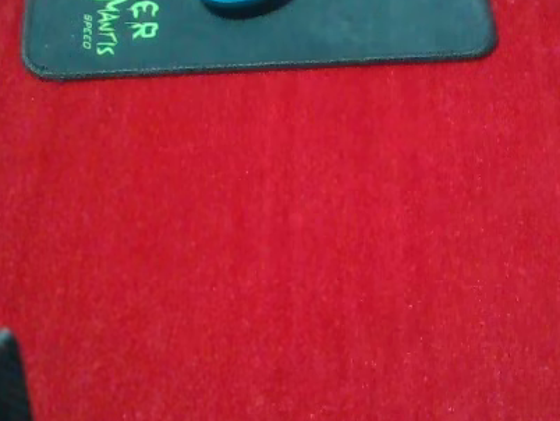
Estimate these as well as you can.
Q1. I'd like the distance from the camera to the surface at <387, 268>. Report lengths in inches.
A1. 14.8 inches

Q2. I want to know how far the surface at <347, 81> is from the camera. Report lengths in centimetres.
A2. 42.8 centimetres

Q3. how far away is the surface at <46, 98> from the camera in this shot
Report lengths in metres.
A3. 0.425 metres

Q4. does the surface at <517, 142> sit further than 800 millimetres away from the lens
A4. No

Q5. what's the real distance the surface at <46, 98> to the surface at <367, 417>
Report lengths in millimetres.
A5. 219 millimetres

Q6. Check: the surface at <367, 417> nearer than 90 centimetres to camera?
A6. Yes

